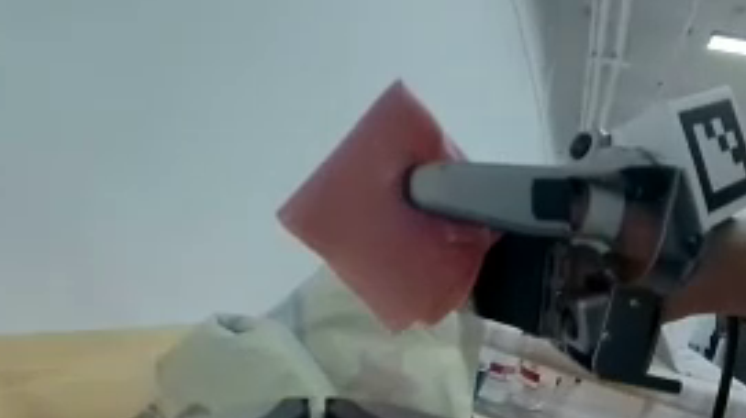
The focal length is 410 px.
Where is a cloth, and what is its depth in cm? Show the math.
Location: (381, 213)
Opposite edges: (336, 149), (474, 279)
Apparent size = sqrt((474 - 336)^2 + (279 - 149)^2) = 190 px
Physical size ≈ 10.1 cm
Depth = focal length * physical size / apparent size = 410 * 10.1 / 190 = 21.8 cm
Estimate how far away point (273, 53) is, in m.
0.61
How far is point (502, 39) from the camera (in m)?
1.65
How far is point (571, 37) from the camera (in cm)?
324.1
